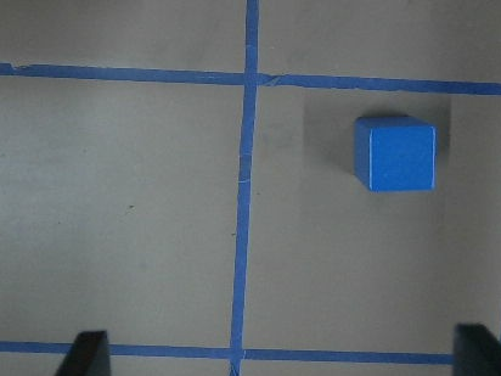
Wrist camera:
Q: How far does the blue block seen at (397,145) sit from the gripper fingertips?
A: About 28 centimetres.
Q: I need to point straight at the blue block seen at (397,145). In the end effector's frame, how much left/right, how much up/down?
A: 10 centimetres to the right / 2 centimetres up.
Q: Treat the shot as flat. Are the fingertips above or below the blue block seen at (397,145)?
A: Below.
